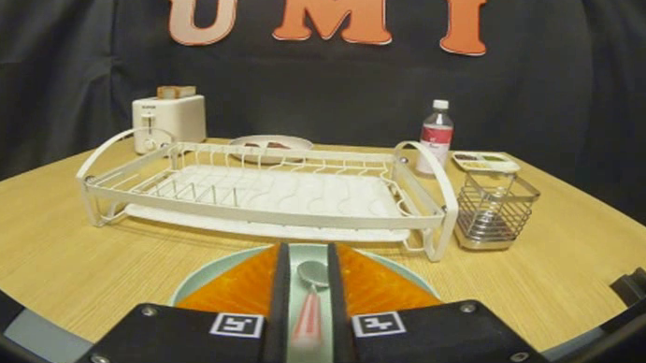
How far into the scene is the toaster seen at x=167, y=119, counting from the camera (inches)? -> approx. 24.0 in
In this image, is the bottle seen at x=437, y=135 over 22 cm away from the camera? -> yes
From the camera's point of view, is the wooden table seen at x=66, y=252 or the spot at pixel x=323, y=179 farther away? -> the spot at pixel x=323, y=179
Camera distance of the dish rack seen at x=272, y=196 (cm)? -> approx. 47.1 cm
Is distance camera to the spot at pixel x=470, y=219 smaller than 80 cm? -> yes
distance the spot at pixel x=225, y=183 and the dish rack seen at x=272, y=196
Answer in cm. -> approx. 9.1 cm
